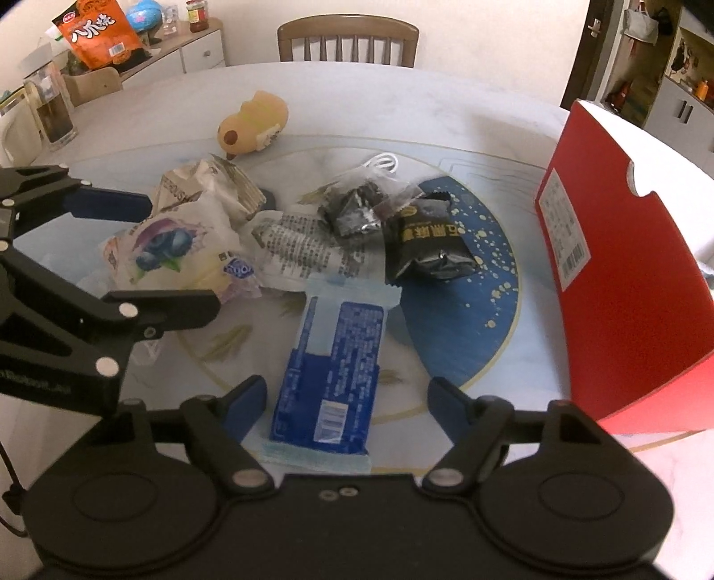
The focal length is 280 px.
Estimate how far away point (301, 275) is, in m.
0.147
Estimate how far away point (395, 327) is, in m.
0.147
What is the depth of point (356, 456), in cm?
10.9
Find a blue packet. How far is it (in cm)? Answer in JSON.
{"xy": [325, 401], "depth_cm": 11.9}
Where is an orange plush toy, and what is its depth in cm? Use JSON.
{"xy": [251, 130], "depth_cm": 20.5}
